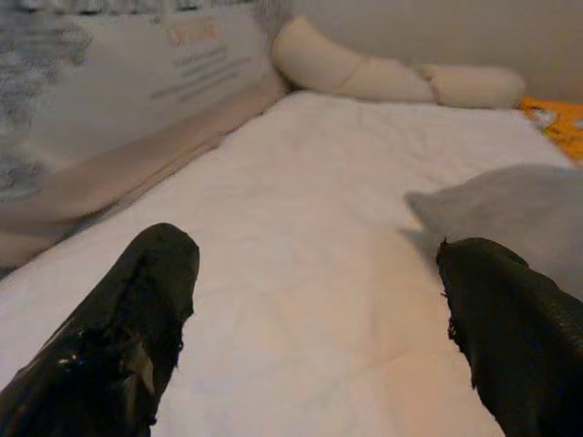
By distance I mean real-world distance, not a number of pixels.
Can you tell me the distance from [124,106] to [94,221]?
0.613 feet

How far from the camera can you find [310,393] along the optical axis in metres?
0.314

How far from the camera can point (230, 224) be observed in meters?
0.525

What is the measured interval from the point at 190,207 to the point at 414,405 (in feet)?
1.302

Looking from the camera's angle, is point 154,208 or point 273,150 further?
point 273,150

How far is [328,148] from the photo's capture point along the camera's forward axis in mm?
782

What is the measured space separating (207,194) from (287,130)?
0.339 metres

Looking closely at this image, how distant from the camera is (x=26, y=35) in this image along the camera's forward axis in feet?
1.436

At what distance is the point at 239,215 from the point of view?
1.796 ft

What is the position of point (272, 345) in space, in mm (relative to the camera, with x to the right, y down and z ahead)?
(-16, 122, 354)

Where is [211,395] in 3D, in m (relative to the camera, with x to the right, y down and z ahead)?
(-0.065, 0.149, 0.311)

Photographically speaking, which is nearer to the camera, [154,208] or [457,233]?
[457,233]

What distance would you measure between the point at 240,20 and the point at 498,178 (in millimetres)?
766

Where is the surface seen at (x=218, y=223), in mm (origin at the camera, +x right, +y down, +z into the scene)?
(-101, 9, 526)

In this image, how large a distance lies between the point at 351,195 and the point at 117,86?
15.64 inches

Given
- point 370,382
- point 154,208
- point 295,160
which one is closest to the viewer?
point 370,382

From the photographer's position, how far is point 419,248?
49.0 centimetres

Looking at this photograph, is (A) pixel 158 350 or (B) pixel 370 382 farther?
(B) pixel 370 382

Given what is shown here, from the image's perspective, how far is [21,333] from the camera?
352 millimetres

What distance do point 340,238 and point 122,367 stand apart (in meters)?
0.455

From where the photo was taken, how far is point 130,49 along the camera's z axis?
583 millimetres

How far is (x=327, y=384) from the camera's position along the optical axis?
0.321 metres

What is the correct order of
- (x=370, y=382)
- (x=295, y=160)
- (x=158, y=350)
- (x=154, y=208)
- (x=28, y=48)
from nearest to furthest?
(x=158, y=350) < (x=370, y=382) < (x=28, y=48) < (x=154, y=208) < (x=295, y=160)
